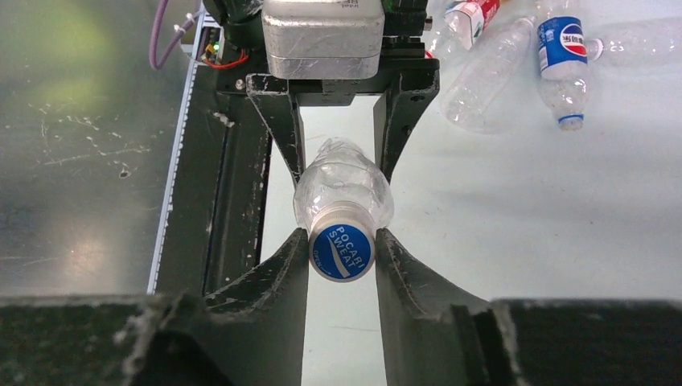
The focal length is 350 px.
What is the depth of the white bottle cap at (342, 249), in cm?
15.5
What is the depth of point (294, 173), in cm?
23.6
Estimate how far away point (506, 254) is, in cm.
46.3
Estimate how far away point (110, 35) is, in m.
0.520
